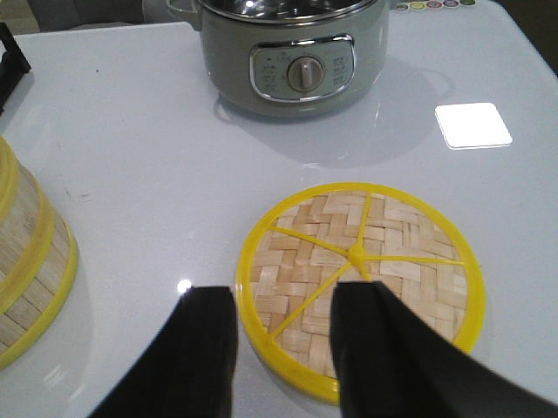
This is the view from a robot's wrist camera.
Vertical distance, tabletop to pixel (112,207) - 0.000 meters
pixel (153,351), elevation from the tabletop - 0.283 meters
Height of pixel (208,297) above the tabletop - 0.271 meters
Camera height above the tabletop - 0.365 meters
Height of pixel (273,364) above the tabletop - 0.019 meters
